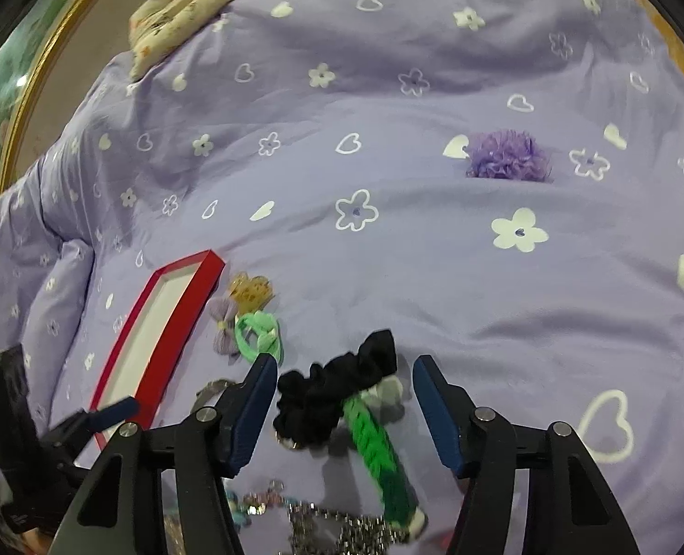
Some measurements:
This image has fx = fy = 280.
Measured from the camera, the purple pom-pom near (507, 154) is 19.1 centimeters away.
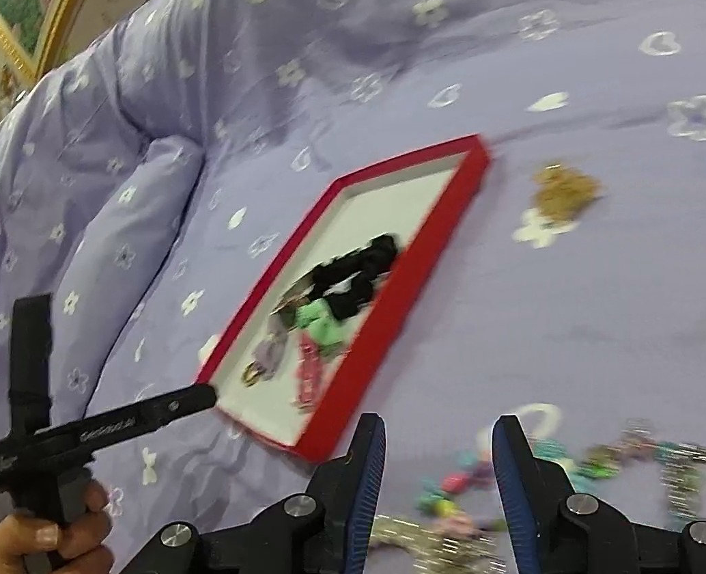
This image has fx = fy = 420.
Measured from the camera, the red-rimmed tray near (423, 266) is 28.8 centimeters away.
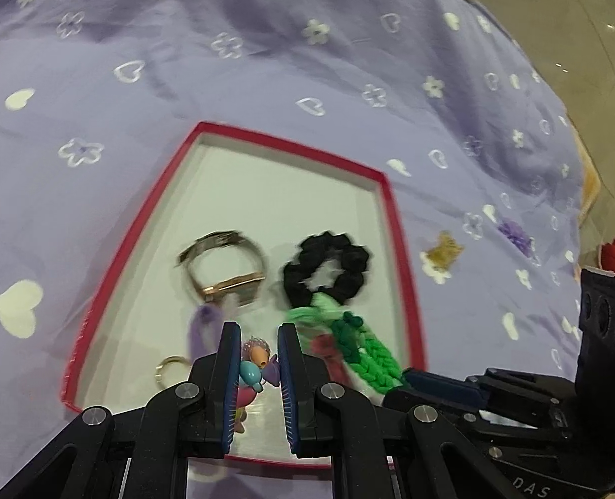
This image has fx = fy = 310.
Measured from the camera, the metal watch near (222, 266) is 21.8 centimeters away.
